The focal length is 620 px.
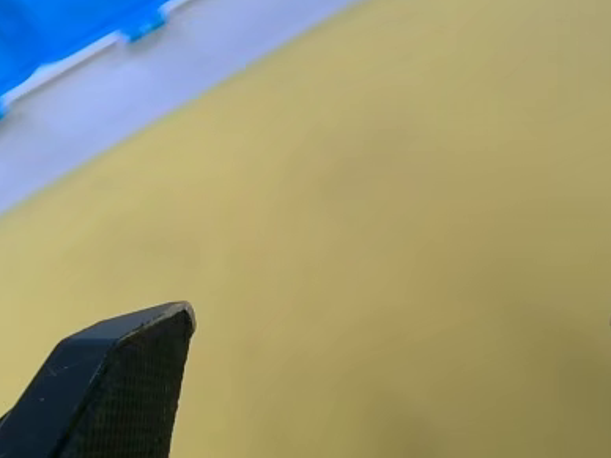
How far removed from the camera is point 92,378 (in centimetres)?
6.7

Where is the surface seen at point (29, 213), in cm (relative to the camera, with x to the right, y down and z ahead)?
(-15.1, -0.8, 35.6)

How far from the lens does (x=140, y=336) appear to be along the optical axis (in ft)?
0.26

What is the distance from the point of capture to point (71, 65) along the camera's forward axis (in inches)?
13.71

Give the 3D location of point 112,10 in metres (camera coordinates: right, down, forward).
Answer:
(-0.104, -0.118, 0.357)

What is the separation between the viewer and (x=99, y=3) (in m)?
0.35

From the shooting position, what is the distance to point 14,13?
0.35 metres

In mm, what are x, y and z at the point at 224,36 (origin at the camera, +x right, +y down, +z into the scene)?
(-47, -114, 387)

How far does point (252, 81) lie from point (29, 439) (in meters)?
0.34

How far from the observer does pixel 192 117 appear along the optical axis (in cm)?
37.7

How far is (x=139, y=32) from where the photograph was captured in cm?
35.5

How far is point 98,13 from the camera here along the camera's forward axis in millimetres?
355

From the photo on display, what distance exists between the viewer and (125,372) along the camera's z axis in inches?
2.90
